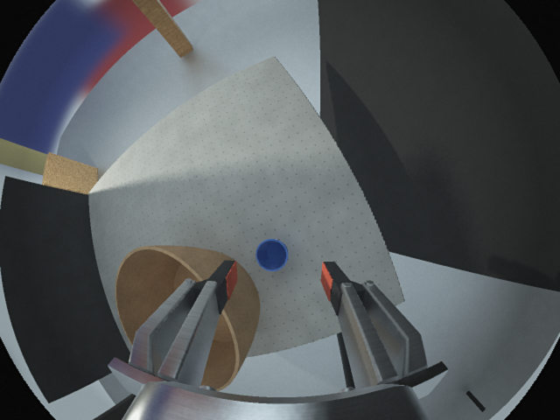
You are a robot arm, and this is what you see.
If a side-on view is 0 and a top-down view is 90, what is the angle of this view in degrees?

78°

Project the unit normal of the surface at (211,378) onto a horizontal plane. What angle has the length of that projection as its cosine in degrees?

2°

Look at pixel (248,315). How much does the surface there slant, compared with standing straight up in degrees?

4°

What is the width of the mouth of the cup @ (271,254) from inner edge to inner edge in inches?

1.9 inches

